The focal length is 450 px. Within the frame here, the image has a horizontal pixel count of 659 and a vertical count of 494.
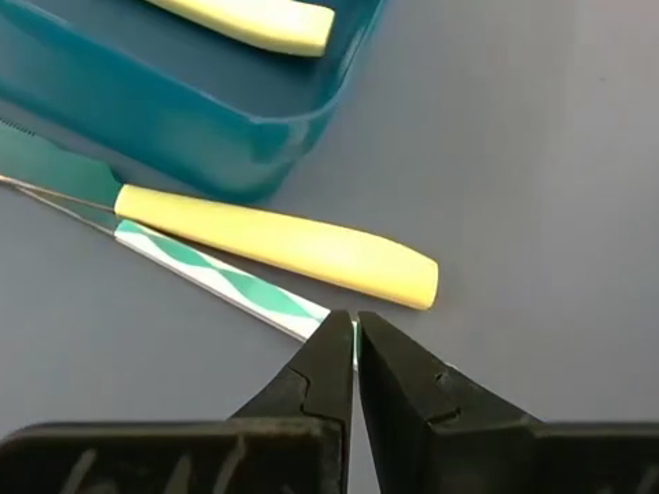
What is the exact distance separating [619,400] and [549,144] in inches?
4.26

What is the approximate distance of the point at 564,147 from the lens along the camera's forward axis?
0.659 ft

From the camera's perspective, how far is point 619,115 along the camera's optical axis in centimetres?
21.5

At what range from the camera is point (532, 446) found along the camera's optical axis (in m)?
0.04

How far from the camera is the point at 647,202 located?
20.5 cm

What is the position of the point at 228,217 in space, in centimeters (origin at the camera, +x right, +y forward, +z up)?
(-3.3, 14.3, 1.0)

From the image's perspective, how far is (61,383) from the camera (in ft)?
0.41

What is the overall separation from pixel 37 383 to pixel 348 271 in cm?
9.8

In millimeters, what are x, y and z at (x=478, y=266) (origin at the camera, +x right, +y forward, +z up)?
(57, 172, -8)

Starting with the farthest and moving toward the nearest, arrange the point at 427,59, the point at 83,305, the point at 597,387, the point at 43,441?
the point at 427,59 → the point at 597,387 → the point at 83,305 → the point at 43,441

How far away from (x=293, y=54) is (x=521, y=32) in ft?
0.38

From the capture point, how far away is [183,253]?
0.14m

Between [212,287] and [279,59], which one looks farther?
[279,59]

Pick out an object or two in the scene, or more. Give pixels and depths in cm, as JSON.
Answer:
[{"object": "pale striped handle", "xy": [231, 275], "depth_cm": 14.1}, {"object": "cream-handled knife", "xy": [282, 246], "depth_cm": 14.4}]

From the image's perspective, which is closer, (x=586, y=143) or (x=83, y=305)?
(x=83, y=305)

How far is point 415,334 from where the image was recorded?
6.22 inches

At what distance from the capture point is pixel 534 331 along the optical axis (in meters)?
0.17

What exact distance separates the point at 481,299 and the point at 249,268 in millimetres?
87
